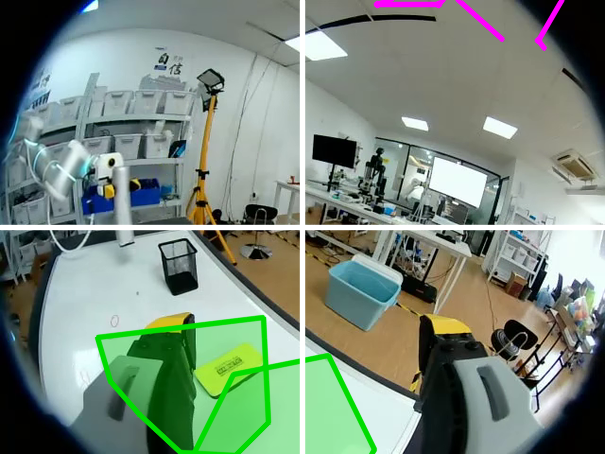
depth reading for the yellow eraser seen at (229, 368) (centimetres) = 22
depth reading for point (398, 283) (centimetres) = 151
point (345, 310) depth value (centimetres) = 145
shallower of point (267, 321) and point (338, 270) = point (267, 321)
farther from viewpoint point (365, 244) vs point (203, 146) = point (365, 244)
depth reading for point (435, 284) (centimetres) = 225
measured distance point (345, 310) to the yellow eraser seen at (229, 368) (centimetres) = 136
